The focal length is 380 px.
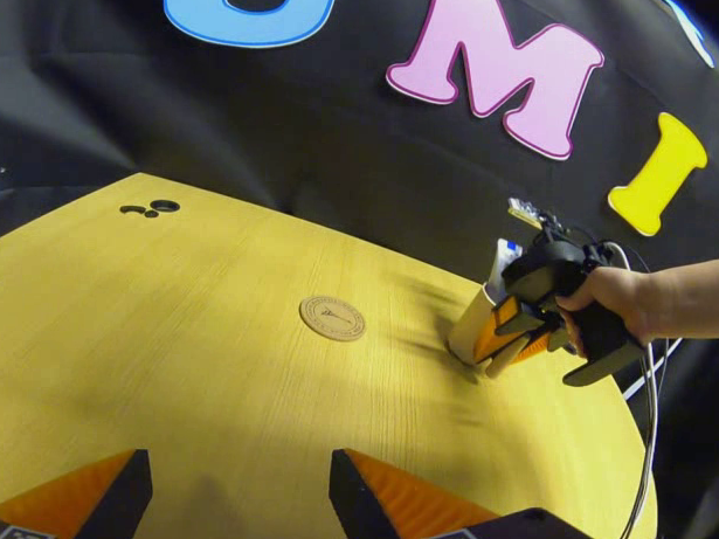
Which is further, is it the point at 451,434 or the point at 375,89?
the point at 375,89

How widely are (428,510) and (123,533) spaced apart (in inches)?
4.21

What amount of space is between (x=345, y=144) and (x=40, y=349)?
56.7 centimetres

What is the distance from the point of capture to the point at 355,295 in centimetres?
54.2

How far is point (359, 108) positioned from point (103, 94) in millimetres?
462

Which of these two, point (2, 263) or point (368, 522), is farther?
point (2, 263)

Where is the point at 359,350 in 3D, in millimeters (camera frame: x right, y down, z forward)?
(3, 105, 426)

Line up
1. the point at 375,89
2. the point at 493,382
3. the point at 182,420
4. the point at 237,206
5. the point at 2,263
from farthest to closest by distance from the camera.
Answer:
1. the point at 237,206
2. the point at 375,89
3. the point at 493,382
4. the point at 2,263
5. the point at 182,420

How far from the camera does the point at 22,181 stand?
0.489m

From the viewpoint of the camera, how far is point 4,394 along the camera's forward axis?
171mm

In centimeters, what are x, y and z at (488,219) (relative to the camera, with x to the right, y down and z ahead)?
(25.5, -11.0, 69.9)

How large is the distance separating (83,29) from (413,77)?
0.592 metres

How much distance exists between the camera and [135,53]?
47.0 centimetres

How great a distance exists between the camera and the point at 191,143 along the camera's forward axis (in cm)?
61.6

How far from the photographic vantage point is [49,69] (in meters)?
0.425

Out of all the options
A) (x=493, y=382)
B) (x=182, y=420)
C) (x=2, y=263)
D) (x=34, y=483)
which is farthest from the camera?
(x=493, y=382)

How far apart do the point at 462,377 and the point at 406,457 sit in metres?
0.177

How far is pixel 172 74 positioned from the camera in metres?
0.512

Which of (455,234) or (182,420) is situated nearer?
(182,420)

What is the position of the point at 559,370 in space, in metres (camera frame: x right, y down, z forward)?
(0.359, 0.179, 0.563)

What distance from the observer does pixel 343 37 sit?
492mm

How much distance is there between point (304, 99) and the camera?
22.22 inches

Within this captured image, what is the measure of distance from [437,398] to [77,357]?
14.64 inches
